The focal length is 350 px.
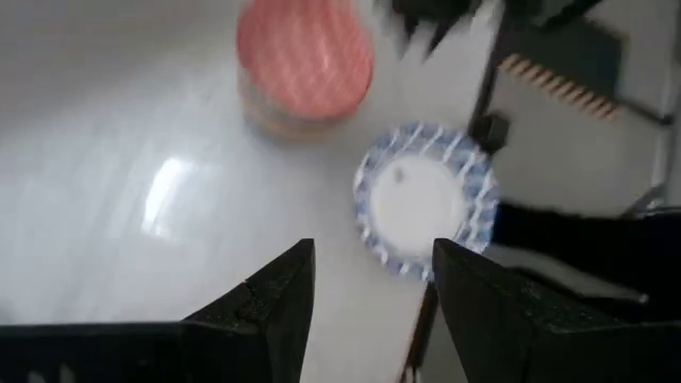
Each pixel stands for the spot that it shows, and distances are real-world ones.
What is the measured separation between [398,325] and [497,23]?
0.459 meters

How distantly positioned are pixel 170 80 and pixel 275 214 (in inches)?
7.41

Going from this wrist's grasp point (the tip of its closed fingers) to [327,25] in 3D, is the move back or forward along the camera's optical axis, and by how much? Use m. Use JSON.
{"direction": "forward", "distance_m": 0.183}

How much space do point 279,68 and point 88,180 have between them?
0.233m

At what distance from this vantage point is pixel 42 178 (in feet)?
1.105

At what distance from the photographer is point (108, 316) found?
1.123 ft

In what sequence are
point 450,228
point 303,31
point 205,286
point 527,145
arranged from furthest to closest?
point 527,145 > point 450,228 > point 205,286 > point 303,31

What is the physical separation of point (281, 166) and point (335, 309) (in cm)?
18.0

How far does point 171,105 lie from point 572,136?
1624 millimetres

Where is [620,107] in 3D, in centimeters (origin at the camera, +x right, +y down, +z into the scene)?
(129.1, -40.4, 158.6)

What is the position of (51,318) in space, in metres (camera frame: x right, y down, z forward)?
(-0.282, 0.120, 0.329)

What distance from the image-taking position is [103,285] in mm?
343

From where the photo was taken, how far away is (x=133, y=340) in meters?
0.035

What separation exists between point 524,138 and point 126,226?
142.7 centimetres

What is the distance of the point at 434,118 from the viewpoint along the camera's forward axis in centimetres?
46.7

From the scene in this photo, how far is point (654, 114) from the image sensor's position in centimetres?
164.1

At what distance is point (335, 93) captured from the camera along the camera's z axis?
0.293m

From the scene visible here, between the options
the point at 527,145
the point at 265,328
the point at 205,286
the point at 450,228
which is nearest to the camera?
the point at 265,328

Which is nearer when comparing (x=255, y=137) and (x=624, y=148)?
(x=255, y=137)

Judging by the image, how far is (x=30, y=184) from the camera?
33.3 cm

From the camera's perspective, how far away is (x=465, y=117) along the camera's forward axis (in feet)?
1.570

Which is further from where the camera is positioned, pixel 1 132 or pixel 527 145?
pixel 527 145

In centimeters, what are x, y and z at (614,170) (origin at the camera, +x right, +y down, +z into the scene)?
(121.6, -10.7, 153.0)

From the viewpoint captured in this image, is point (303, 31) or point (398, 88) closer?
point (303, 31)

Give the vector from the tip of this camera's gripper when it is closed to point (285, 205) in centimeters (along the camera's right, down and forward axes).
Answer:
(-7.8, -0.6, 29.3)

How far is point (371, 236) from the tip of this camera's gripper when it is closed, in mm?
316

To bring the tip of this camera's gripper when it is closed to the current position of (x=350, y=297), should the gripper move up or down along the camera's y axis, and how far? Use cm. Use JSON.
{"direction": "down", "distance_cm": 10.5}
